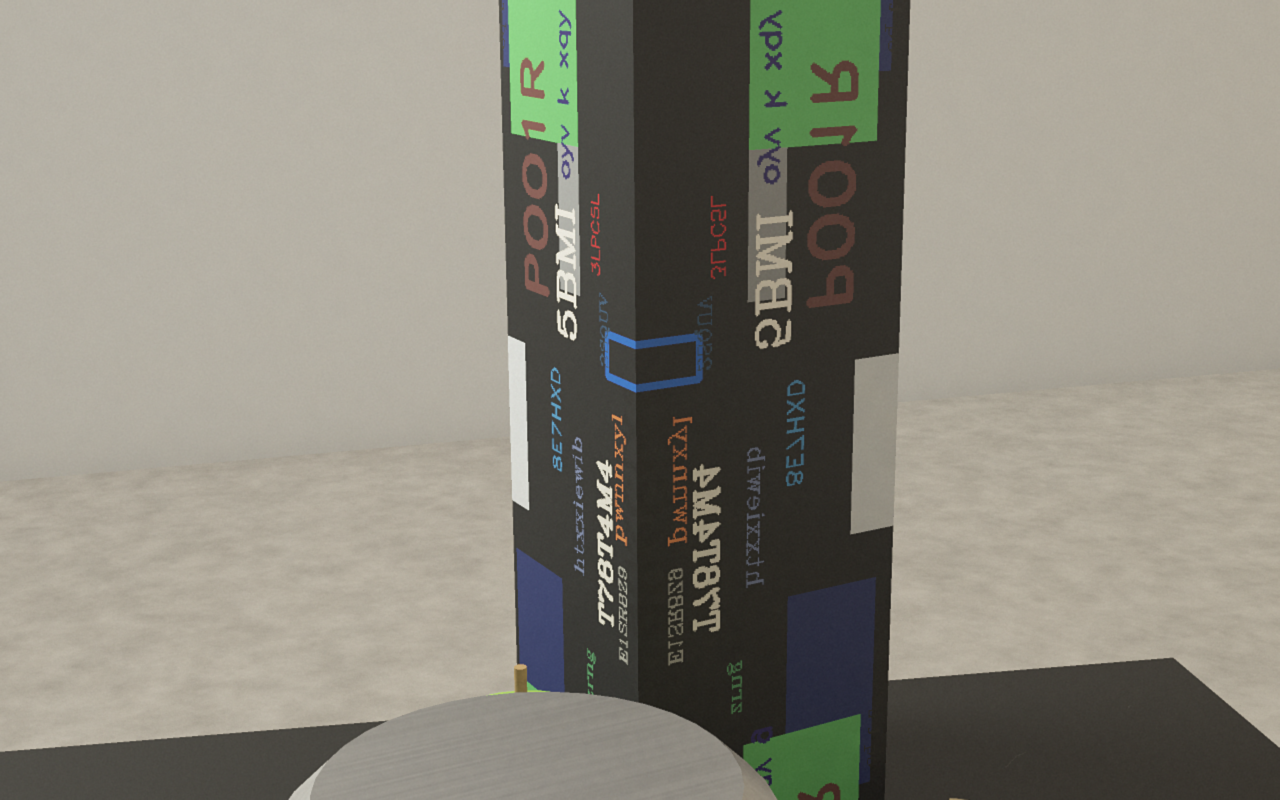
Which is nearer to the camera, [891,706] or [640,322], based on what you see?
[640,322]

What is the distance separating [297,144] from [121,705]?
3.919 ft

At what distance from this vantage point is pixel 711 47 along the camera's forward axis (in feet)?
1.219

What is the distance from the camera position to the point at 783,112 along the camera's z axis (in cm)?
38.4

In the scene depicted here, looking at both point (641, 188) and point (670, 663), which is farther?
point (670, 663)

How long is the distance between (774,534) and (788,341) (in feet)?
0.154

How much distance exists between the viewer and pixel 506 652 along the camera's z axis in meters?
2.224

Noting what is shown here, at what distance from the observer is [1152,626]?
2293 millimetres

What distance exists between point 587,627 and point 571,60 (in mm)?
136

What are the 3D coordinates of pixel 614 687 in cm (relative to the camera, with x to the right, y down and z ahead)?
(-0.6, 6.9, 41.1)

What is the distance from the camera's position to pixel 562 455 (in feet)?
1.374

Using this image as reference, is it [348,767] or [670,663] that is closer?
[348,767]

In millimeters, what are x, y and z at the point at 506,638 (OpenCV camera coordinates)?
(-176, 314, 2269)

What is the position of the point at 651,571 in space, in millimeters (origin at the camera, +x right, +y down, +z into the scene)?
(3, 39, 394)

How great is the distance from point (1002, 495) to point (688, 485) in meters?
2.517

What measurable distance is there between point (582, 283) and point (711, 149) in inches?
1.77

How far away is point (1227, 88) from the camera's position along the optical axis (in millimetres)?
3458

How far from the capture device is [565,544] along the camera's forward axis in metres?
0.424

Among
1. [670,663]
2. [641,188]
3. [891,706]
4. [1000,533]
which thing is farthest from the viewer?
[1000,533]

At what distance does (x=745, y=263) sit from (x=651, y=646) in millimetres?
91

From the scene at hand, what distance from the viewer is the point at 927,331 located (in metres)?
3.396

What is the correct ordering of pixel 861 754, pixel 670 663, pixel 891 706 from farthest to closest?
pixel 891 706
pixel 861 754
pixel 670 663

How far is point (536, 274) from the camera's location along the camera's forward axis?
1.372 ft
